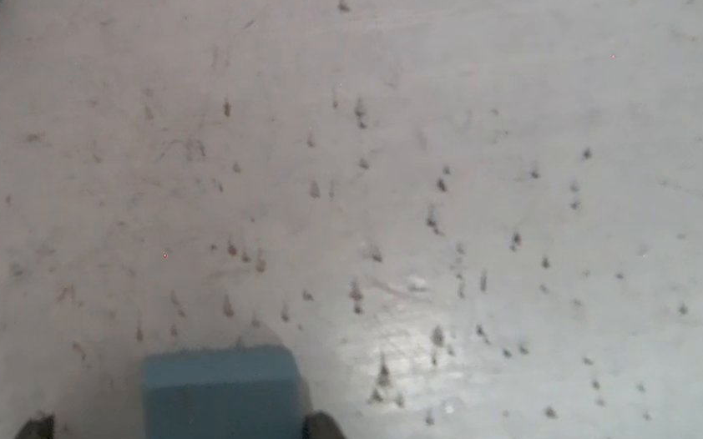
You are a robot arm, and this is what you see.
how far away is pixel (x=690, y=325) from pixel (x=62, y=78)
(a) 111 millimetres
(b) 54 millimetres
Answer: a
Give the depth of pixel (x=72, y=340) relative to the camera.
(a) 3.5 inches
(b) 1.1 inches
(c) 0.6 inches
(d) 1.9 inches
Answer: a
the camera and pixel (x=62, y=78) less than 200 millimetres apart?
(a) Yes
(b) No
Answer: a
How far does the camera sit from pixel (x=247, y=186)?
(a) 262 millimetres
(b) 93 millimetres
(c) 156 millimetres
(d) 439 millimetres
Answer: b
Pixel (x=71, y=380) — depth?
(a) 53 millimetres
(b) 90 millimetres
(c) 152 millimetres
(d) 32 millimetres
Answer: b
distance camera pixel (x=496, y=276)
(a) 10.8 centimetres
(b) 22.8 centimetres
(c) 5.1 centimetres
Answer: a
